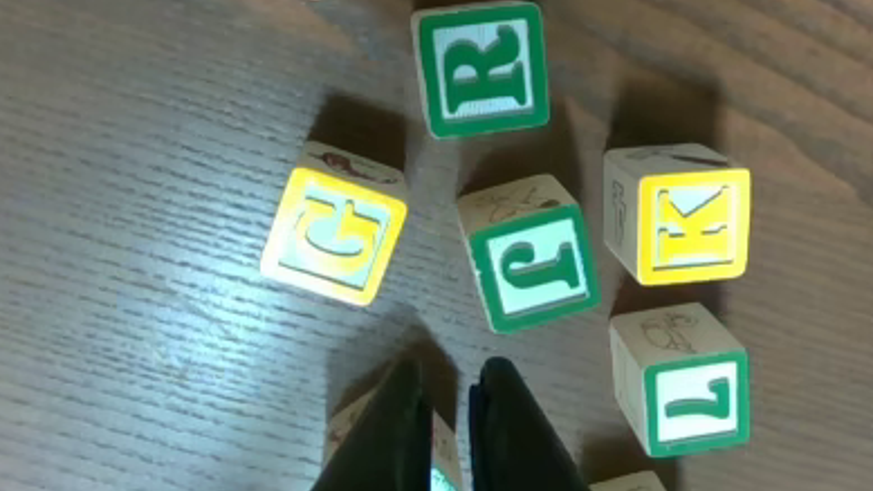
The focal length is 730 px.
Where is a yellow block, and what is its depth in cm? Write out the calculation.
Pixel: (692, 229)
Opposite edges: (638, 226), (748, 226)
Apparent size = 748 - 638 = 110 px
Actual size ≈ 3.0 cm
Distance from the camera = focal length * actual size / apparent size = 730 * 3.0 / 110 = 19.9 cm
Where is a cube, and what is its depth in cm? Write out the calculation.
Pixel: (681, 362)
Opposite edges: (672, 308), (691, 451)
Apparent size = sqrt((691 - 672)^2 + (451 - 308)^2) = 144 px
Actual size ≈ 4.0 cm
Distance from the camera = focal length * actual size / apparent size = 730 * 4.0 / 144 = 20.3 cm
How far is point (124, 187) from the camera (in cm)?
20.4
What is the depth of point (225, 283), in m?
0.213
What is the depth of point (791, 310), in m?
0.231
